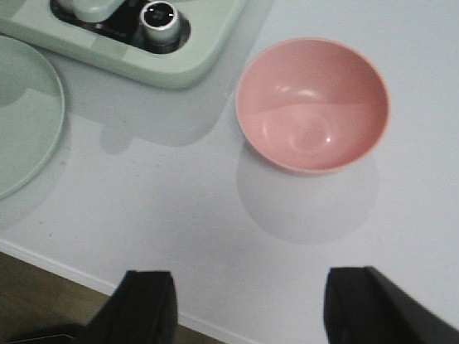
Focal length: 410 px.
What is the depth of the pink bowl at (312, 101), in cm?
37.6
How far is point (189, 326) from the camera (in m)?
0.35
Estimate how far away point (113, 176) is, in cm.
38.7
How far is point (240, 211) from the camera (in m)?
0.38
